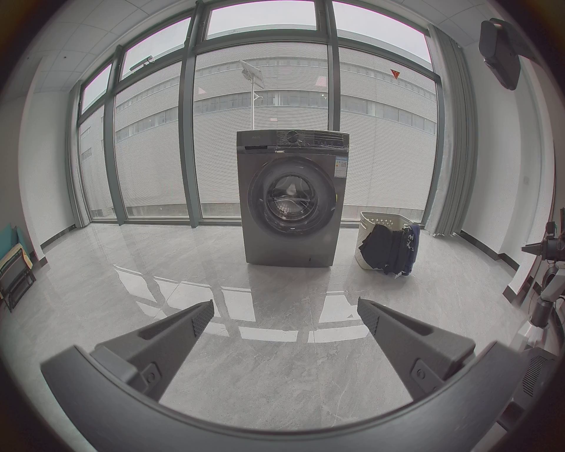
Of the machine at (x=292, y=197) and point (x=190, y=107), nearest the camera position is the machine at (x=292, y=197).
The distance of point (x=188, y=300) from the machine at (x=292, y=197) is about 81.5 centimeters.
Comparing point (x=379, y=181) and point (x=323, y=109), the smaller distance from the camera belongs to point (x=323, y=109).
